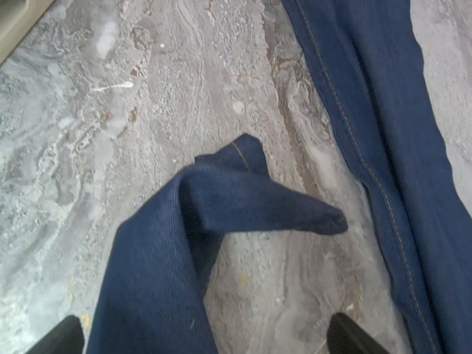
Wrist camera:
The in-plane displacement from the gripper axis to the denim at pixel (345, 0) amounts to 13 cm to the right and 12 cm up.
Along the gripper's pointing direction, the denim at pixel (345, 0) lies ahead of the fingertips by 23 cm.
